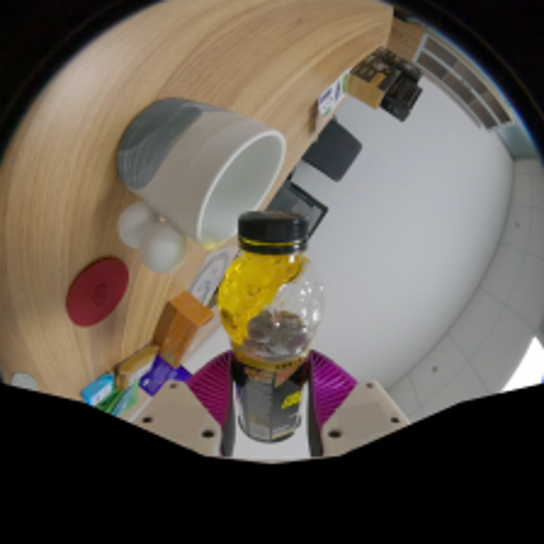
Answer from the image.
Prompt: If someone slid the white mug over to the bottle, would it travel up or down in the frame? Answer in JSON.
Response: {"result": "down"}

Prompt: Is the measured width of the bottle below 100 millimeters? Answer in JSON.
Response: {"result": true}

